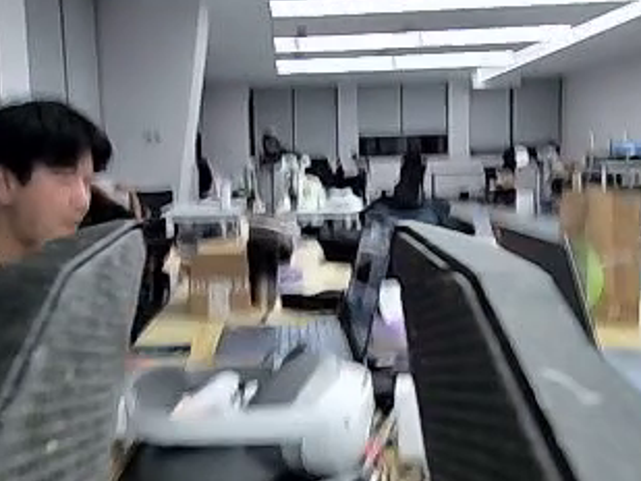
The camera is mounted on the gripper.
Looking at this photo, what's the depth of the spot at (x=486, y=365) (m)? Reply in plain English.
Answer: The spot at (x=486, y=365) sits about 0.067 m away.
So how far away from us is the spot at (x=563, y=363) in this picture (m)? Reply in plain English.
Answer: Looks like 0.064 m.
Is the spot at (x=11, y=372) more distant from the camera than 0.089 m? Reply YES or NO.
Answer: NO
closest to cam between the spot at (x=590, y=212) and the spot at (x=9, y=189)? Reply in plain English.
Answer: The spot at (x=9, y=189) is in front.
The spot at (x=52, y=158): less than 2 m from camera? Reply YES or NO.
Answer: YES
